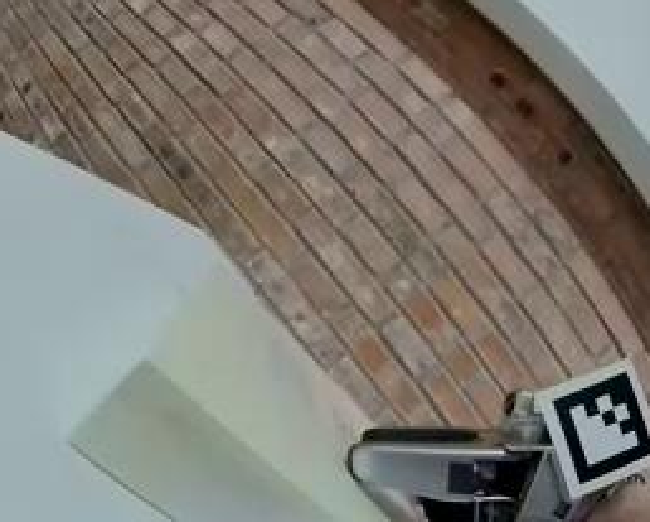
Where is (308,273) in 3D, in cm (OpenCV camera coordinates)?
(-2.9, 2.2, 68.8)

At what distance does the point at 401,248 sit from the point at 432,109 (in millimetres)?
276

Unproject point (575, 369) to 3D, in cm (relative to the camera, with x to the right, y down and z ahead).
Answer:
(46.1, 17.8, 60.8)

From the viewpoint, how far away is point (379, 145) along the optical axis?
714 millimetres

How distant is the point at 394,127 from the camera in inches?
28.24

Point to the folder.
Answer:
(228, 419)

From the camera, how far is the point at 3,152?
10.15 inches

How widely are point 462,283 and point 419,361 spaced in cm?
15.7

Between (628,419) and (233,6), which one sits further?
(233,6)

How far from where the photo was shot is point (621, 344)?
0.606m

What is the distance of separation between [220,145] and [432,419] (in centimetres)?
65.8

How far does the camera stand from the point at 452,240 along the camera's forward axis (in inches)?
26.41

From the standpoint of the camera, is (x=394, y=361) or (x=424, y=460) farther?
(x=394, y=361)

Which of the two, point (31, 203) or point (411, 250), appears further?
point (411, 250)

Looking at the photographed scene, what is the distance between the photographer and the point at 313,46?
0.766 m

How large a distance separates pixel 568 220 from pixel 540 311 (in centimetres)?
17.8

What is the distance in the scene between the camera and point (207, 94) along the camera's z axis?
0.774m

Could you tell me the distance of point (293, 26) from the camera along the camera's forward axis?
0.780 metres
